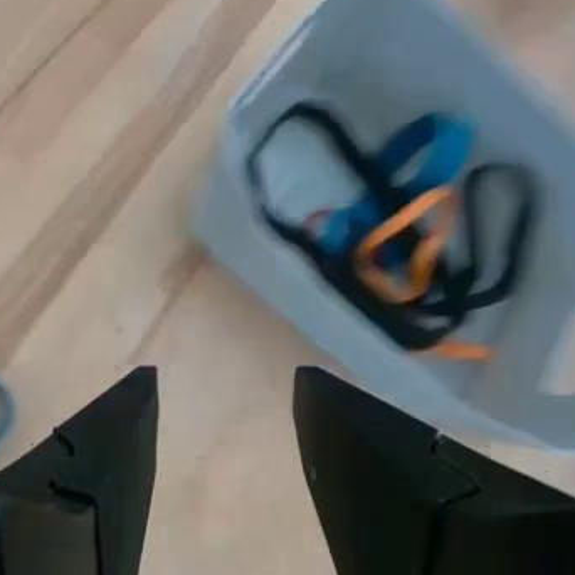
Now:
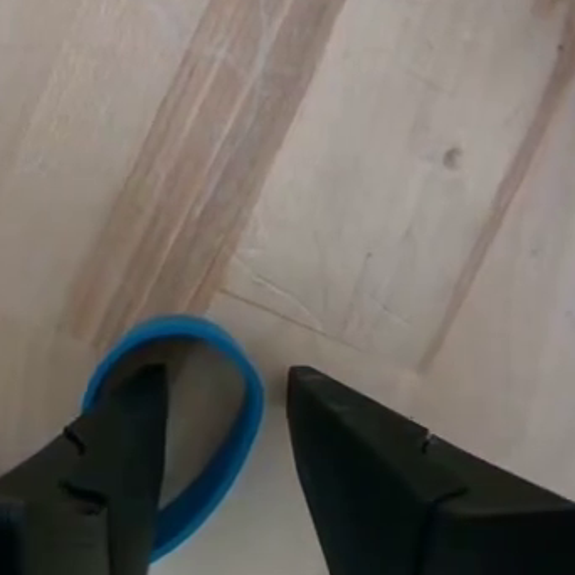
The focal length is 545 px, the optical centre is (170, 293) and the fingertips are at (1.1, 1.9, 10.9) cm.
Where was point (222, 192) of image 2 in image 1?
[15, 324]
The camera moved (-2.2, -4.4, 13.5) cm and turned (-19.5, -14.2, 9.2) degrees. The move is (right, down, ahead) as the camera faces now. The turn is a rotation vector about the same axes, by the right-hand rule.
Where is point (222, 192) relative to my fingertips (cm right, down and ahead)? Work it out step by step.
Match in image 1: (15, 324)
Lens distortion: small
With the camera's turn undone = (15, 324) rotated by (19.5, 14.2, -9.2) degrees = (144, 150)
Shift in x = 144 - 222 = -78 px
Pixels from centre = 144 - 170 = -26 px
Depth = (focal length * move right - pixels from centre * move ahead) / shift = (545 * (-2.2) - (-26) * 13.5) / (-78) = (-1199 - (-351)) / (-78) = -848 / (-78) = 10.9 cm
Right of the camera = (x - centre x) * depth / focal length = (222 - 170) * 10.9 / 545 = 1.0 cm
Down from the camera = (y - centre y) * depth / focal length = (192 - 293) * 10.9 / 545 = -2.0 cm
Offset = (right, down, depth) - fingertips = (1.0, -2.0, 10.9) - (1.1, 1.9, 10.9) = (-0.1, -3.9, 0.0) cm
Between the fingers? no
